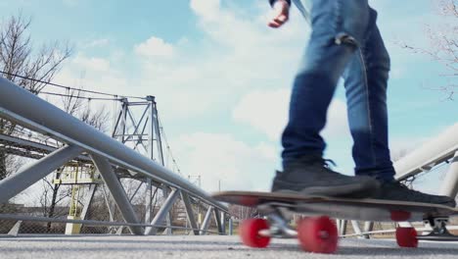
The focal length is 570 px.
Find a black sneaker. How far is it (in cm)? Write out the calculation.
Location: (322, 181)
Edge pixels: (276, 175), (379, 187)
Size in the image = √((379 − 276)² + (187 − 175)²) = 104 px
Physical size ≈ 24.0 cm
Distance = focal length × physical size ÷ size in the image = 570 × 24.0 ÷ 104 = 131.5 cm
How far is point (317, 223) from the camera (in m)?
1.229
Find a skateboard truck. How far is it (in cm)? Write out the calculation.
Location: (278, 226)
Edge pixels: (267, 215), (296, 236)
Size in the image = √((296 − 267)² + (236 − 215)²) = 36 px
Physical size ≈ 8.5 cm
Distance = focal length × physical size ÷ size in the image = 570 × 8.5 ÷ 36 = 134.6 cm
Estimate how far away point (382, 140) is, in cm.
160.7
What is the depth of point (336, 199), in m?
1.305
